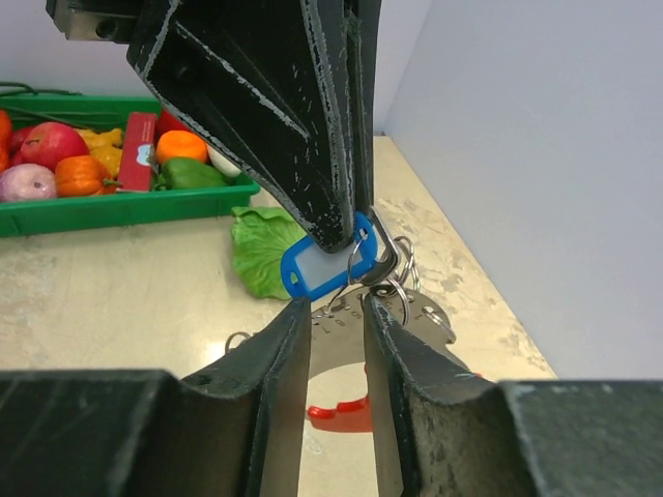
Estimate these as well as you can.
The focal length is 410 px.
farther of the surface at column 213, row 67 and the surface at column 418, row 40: surface at column 418, row 40
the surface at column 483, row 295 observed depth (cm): 65.5
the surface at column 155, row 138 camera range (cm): 64.6
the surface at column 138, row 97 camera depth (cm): 66.8
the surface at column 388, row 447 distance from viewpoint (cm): 7.6
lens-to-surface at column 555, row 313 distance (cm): 58.1
